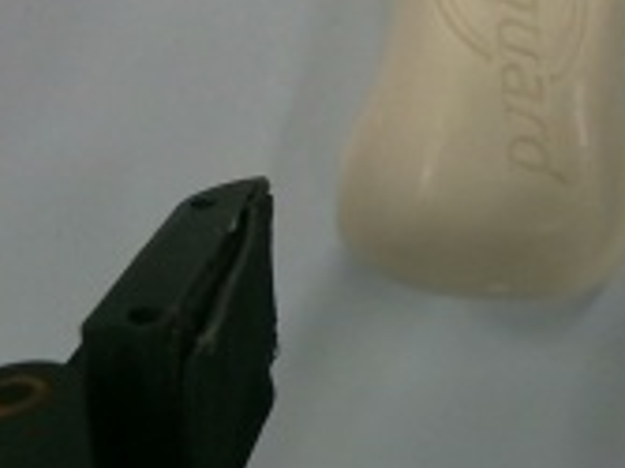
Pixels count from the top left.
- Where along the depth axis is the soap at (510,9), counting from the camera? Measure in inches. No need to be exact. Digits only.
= 5
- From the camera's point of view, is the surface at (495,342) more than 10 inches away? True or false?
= False
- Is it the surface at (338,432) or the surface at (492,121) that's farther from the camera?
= surface at (338,432)
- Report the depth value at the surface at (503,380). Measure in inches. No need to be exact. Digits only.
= 6
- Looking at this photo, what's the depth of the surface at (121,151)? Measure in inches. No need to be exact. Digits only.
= 6
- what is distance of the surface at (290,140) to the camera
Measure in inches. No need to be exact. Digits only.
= 6
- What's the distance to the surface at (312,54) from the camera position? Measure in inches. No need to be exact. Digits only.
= 6
